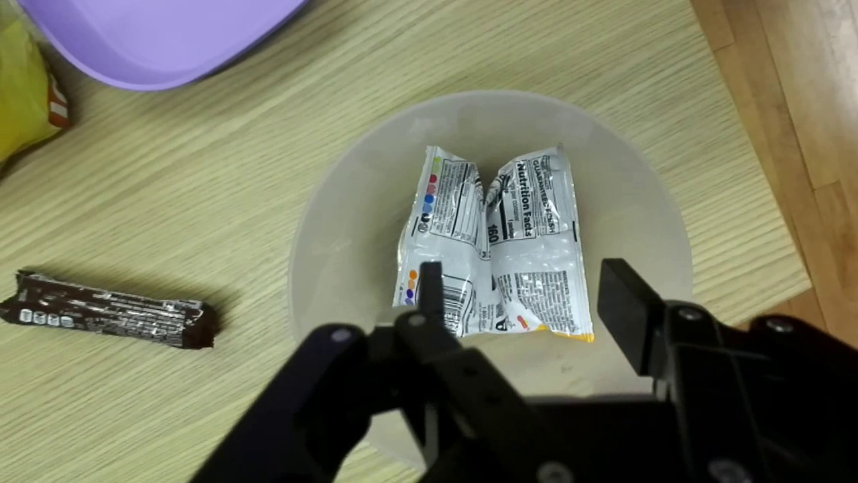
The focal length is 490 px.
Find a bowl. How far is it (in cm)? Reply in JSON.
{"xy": [324, 200], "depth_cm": 24.0}
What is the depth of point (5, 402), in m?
0.34
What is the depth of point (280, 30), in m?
0.30
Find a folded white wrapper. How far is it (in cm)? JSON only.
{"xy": [533, 247], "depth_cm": 28.9}
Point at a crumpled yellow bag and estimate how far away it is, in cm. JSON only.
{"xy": [23, 88], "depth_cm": 26.0}
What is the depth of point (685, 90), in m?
0.31
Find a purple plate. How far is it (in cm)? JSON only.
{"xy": [168, 47], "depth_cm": 30.2}
